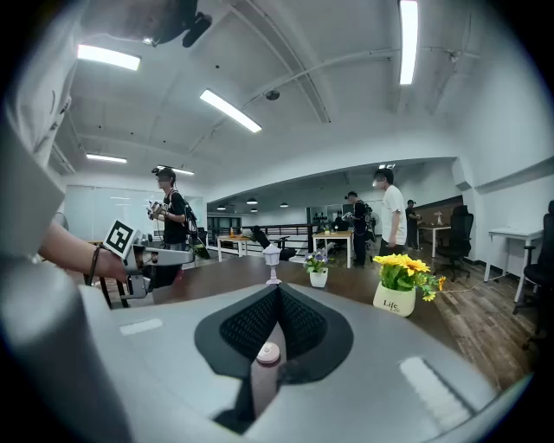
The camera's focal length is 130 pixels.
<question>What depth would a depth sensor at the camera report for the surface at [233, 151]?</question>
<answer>399 cm.</answer>
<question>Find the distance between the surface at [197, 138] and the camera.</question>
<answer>309 cm.</answer>
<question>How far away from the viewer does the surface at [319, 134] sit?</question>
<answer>282 cm.</answer>
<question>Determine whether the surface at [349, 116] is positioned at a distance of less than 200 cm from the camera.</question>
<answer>No.</answer>
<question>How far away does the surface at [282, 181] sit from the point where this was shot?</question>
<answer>351 cm.</answer>
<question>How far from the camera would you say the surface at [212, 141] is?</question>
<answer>332 cm.</answer>
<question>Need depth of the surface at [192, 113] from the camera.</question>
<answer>216 cm.</answer>
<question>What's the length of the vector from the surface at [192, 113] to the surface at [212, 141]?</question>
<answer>117 cm.</answer>
